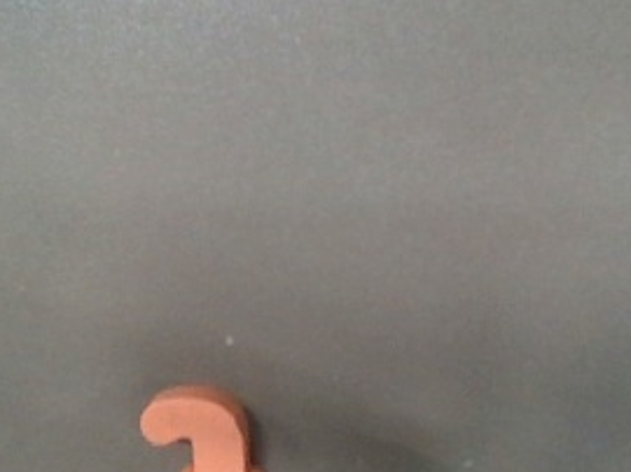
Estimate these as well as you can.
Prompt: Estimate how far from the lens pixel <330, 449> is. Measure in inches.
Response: around 6.5 in

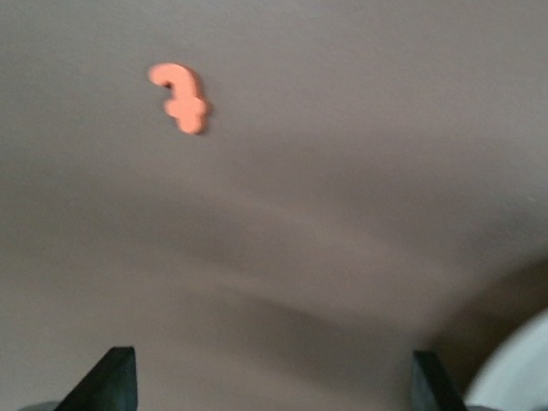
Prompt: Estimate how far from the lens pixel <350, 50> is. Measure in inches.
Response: around 7.7 in

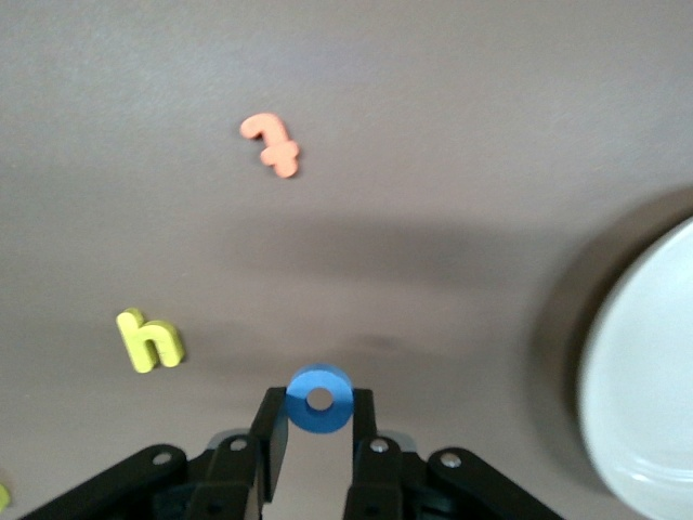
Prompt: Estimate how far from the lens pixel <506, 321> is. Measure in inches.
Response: around 8.9 in

